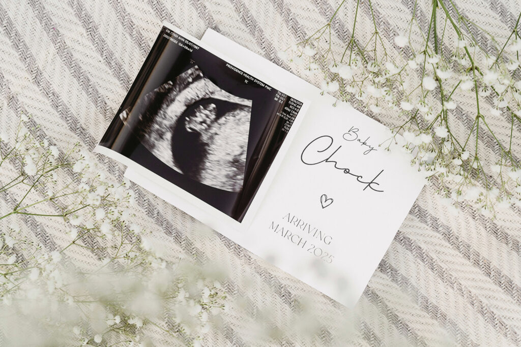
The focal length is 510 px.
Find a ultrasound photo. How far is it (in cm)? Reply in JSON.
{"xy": [200, 124], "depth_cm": 36.8}
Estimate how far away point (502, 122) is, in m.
0.365
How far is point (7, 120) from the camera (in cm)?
37.8
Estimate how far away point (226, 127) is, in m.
0.368
